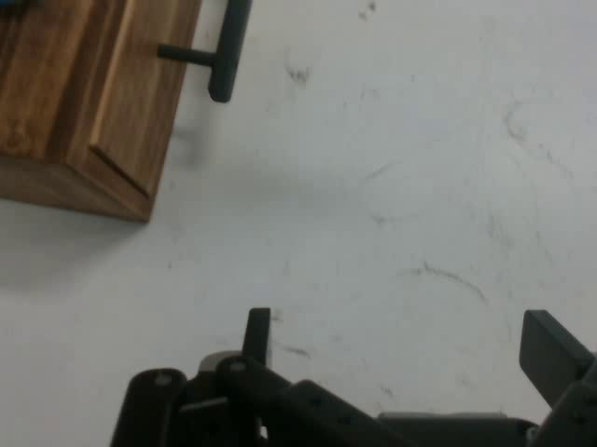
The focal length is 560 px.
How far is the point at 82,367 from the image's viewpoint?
424 mm

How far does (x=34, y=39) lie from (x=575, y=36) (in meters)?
0.407

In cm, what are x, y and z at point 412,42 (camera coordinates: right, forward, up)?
(9.4, 47.3, 15.1)

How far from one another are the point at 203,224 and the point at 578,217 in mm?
289

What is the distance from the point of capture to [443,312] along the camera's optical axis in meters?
0.423

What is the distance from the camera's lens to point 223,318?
0.428 m

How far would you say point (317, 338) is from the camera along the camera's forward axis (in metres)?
0.422

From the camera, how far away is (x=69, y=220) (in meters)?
0.449

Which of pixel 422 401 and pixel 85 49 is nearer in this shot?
pixel 85 49

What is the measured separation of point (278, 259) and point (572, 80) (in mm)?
278

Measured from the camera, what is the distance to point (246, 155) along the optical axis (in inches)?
17.93

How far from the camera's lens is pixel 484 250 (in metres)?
0.432

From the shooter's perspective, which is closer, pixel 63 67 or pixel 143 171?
pixel 63 67

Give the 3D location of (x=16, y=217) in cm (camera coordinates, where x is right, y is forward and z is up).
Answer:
(-22.4, 45.1, 0.4)

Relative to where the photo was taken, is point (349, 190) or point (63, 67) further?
point (349, 190)

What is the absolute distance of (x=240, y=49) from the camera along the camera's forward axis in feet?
1.320

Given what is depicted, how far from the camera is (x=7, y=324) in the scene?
433mm

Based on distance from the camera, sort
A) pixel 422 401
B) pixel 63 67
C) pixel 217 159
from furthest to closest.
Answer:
1. pixel 217 159
2. pixel 422 401
3. pixel 63 67

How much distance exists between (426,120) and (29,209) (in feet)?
1.067

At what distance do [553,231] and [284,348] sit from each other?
0.223 m

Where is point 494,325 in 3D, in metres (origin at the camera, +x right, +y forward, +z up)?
(0.144, 0.420, -0.076)

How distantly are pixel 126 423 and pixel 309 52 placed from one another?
41.2 centimetres

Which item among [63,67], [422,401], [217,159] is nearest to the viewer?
[63,67]
